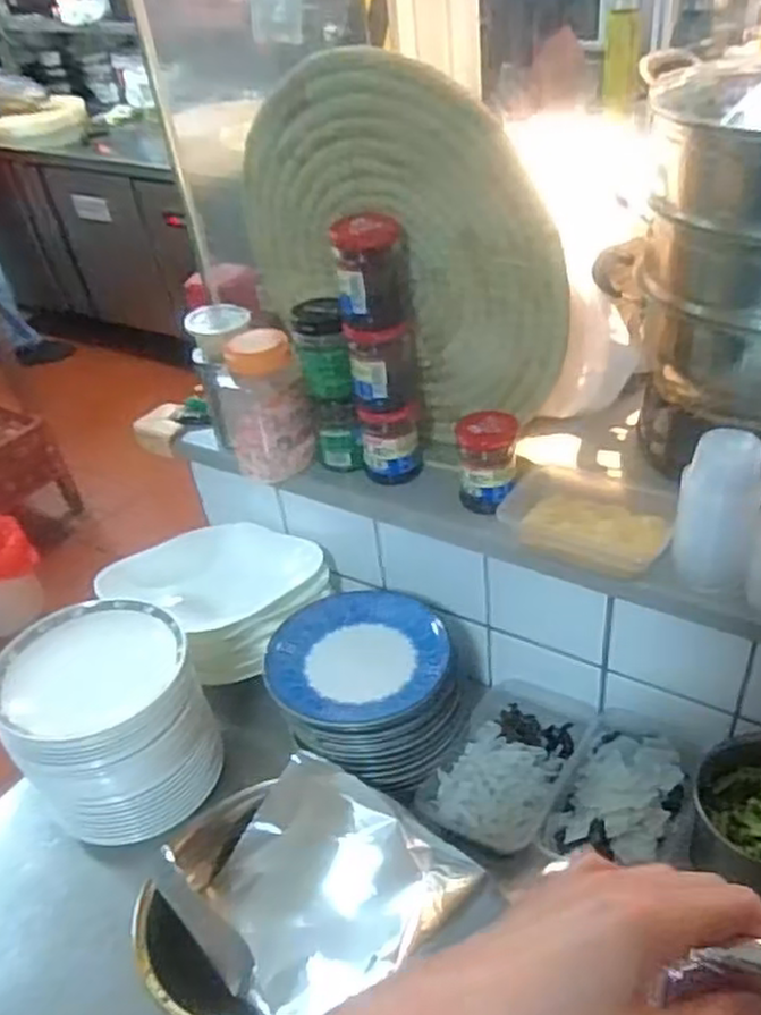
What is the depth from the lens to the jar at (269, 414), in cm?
95.0
